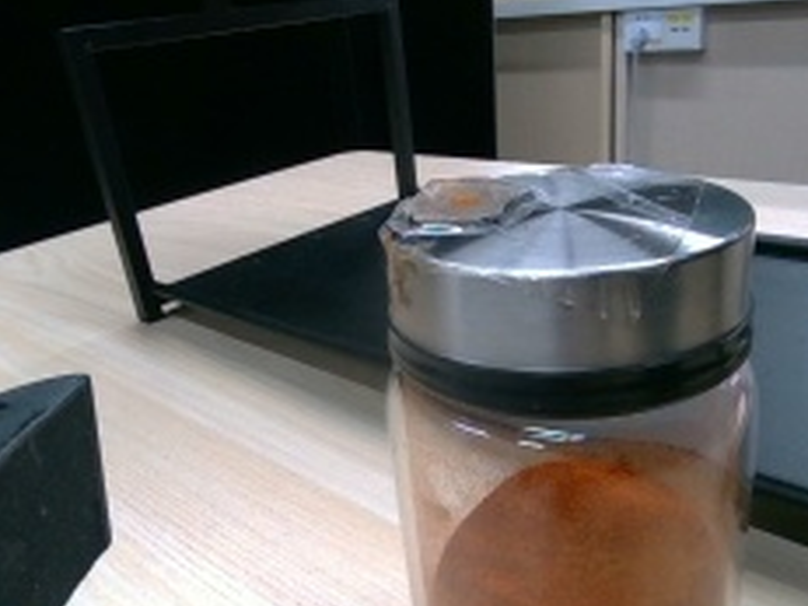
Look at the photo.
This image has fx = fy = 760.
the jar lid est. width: 56 millimeters
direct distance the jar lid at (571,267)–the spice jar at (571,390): 19 millimeters
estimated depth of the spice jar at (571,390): 114 millimeters
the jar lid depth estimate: 108 millimeters
